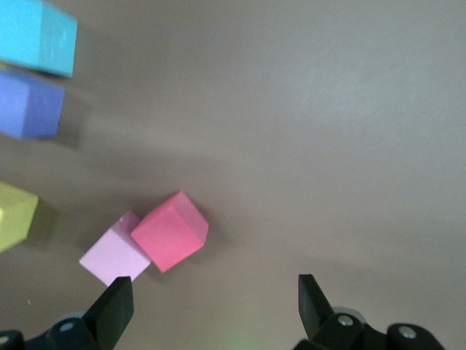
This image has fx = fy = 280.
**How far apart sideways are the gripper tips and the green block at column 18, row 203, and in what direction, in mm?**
Left: 249 millimetres

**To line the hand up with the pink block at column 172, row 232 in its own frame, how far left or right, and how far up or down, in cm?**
Left: 5.7 centimetres; down: 2.1 centimetres

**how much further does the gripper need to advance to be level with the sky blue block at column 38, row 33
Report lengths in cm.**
Roughly 13.4 centimetres

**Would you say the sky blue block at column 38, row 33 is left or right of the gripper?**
Left

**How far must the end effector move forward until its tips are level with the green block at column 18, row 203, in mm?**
Roughly 178 millimetres

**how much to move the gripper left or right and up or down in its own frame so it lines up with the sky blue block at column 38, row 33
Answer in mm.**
Left: 180 millimetres; up: 186 millimetres

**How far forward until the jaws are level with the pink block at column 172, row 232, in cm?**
Roughly 14.9 centimetres

